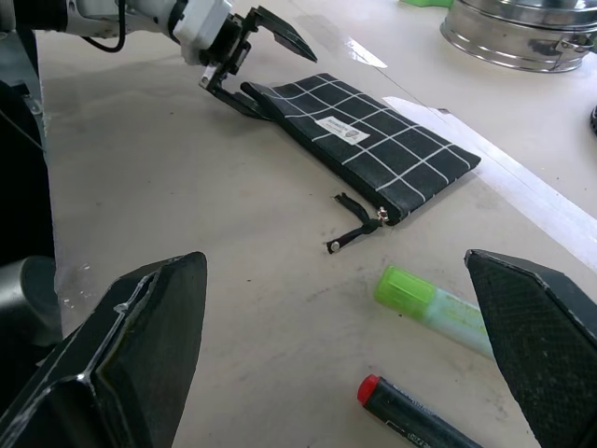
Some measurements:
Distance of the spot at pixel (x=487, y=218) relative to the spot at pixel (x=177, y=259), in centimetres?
That's roughly 26.4 cm.
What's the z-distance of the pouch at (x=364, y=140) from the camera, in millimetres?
I'd say 322 mm.
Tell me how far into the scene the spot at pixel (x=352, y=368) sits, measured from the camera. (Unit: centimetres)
Roughly 19.2 cm.
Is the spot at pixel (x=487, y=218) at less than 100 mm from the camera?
No.
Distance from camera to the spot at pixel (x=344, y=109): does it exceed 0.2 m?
Yes.
